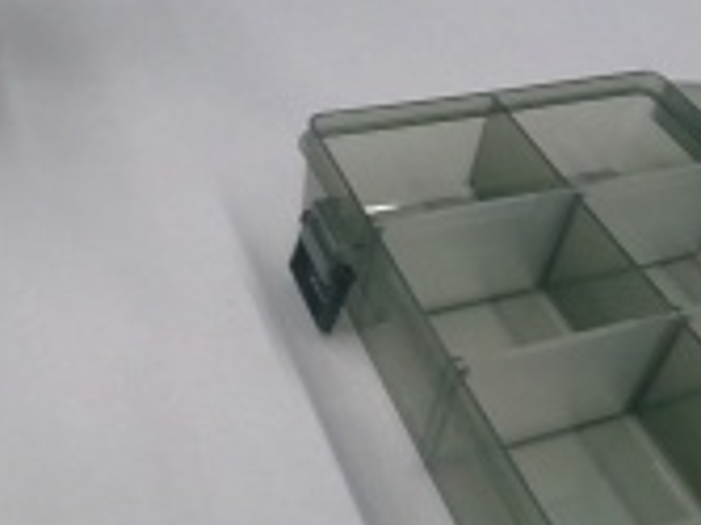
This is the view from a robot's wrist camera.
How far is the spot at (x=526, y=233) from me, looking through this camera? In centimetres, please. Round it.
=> It's roughly 27 centimetres from the lens.
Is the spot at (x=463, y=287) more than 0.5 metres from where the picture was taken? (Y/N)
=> N
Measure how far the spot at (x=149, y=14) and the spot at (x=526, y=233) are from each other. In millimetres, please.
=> Around 200 millimetres, point to point.
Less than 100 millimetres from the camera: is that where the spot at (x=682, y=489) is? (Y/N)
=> N
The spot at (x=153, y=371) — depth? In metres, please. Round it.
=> I'd say 0.25 metres.
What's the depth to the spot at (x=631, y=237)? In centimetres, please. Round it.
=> I'd say 29 centimetres.
